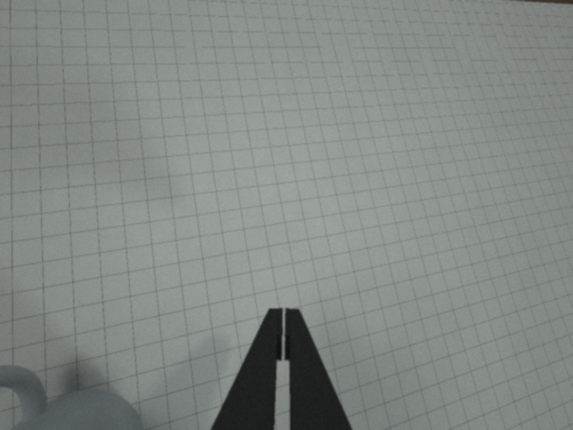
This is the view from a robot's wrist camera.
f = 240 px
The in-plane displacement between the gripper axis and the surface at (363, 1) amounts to 9.3 cm to the right and 24.7 cm up.
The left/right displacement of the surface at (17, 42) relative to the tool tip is 22.6 cm to the left.
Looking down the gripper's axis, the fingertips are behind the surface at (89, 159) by 10.0 cm.
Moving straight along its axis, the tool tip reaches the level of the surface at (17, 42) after 13.5 cm.
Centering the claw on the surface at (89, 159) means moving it 15.9 cm to the left and 7.2 cm up.
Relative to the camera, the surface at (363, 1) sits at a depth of 28.6 cm.
